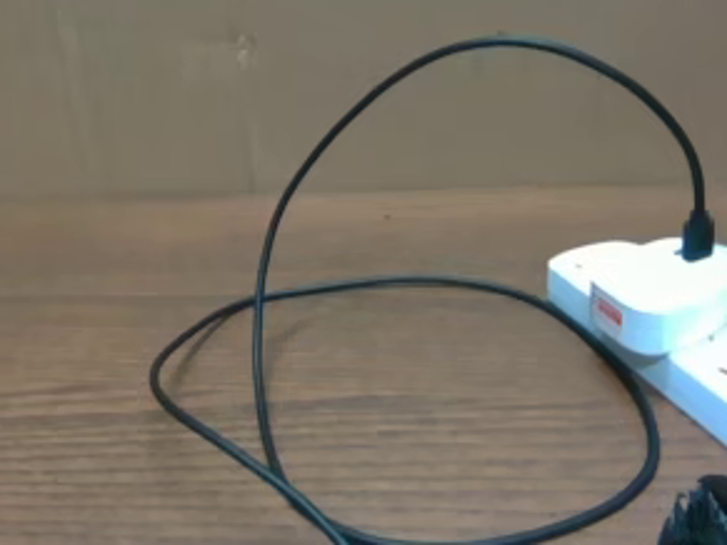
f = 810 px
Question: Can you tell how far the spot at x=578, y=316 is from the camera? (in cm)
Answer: 44.4 cm

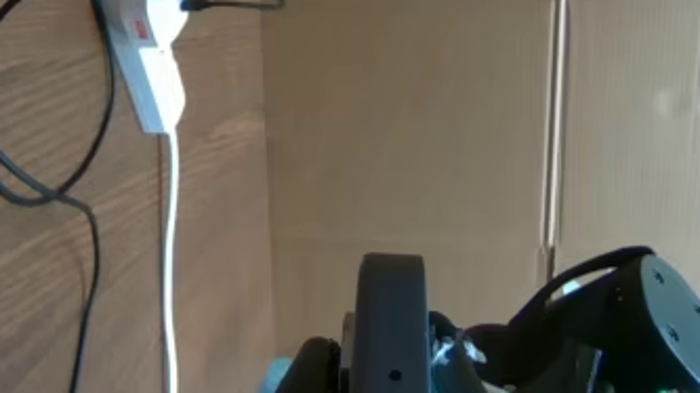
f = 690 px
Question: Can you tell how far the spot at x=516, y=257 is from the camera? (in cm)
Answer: 108.6 cm

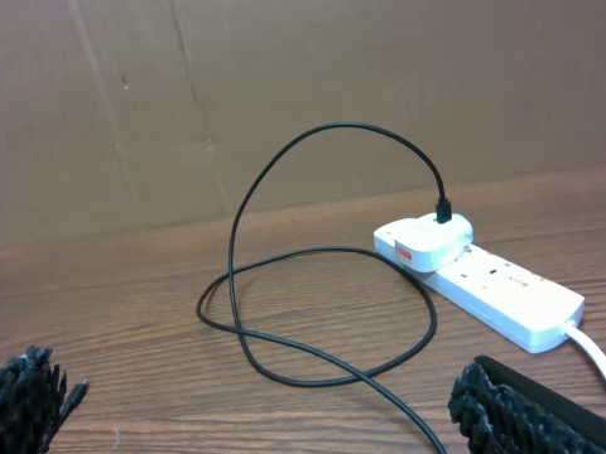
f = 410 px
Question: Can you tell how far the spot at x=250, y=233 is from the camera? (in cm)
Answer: 57.8 cm

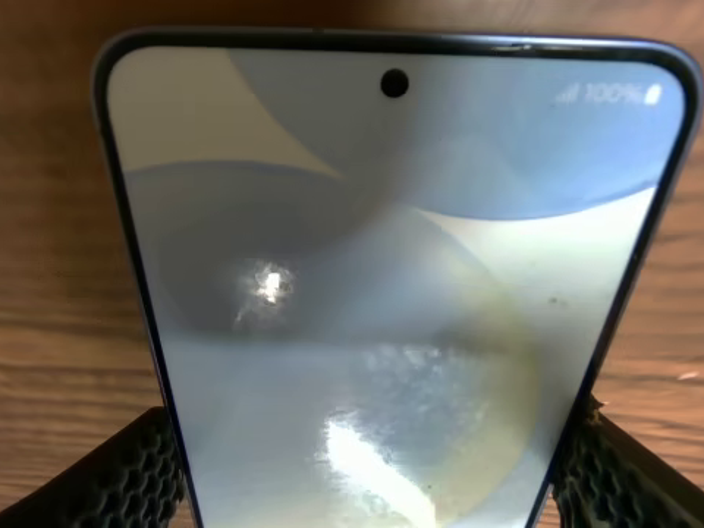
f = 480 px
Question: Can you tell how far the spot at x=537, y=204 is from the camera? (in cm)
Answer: 7.3 cm

